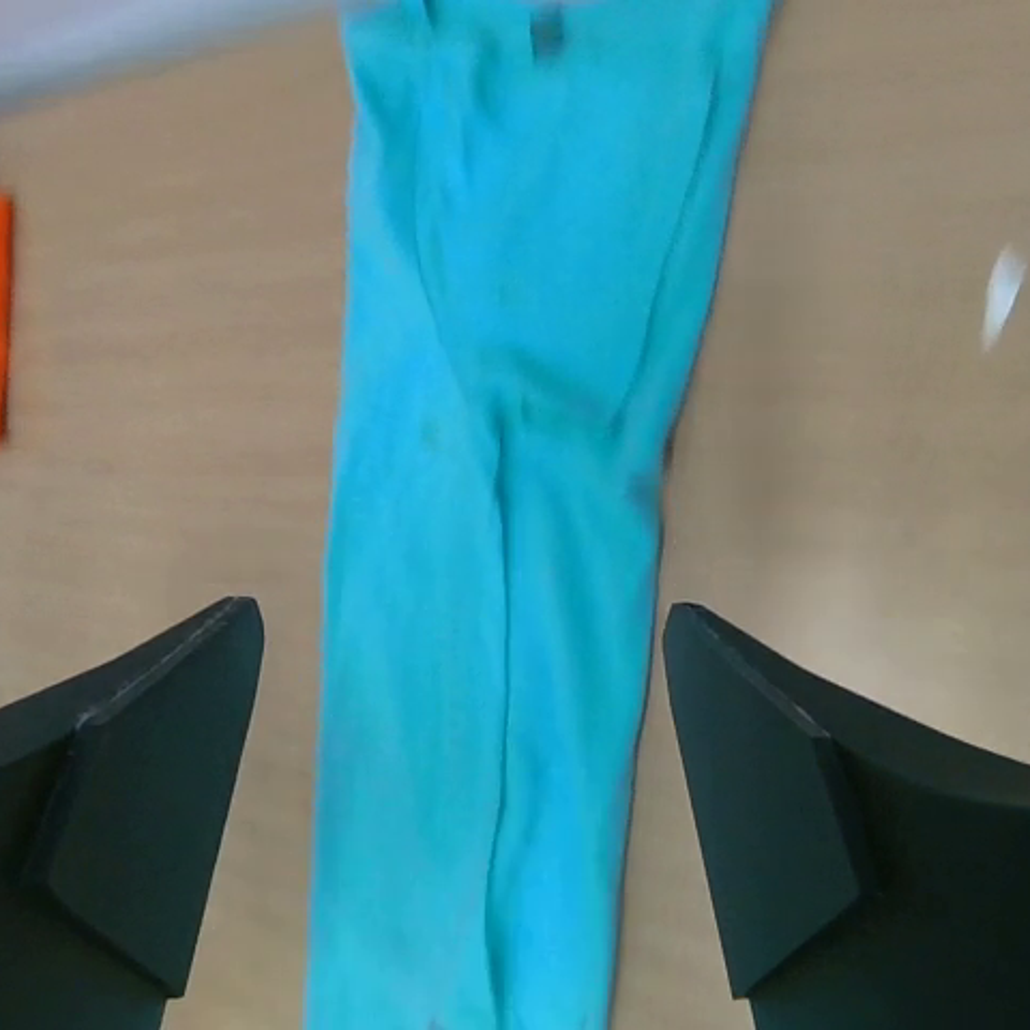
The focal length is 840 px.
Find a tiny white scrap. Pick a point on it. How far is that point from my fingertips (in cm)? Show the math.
Where the fingertips would meet: pixel (457, 615), depth: about 14.9 cm
Tiny white scrap: pixel (1007, 280), depth: about 30.8 cm
Forward = object depth - fingertip depth = 30.8 - 14.9 = 15.9 cm
Right of the fingertips: about 20.0 cm
Down from the fingertips: about -10.5 cm
Total distance = sqrt(forward^2 + right^2 + down^2) = sqrt(15.9^2 + 20.0^2 + (-10.5)^2) = 27.6 cm
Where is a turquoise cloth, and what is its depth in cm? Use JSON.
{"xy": [543, 172], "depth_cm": 38.9}
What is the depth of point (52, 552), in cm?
61.4
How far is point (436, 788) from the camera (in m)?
0.442
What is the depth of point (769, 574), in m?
0.356
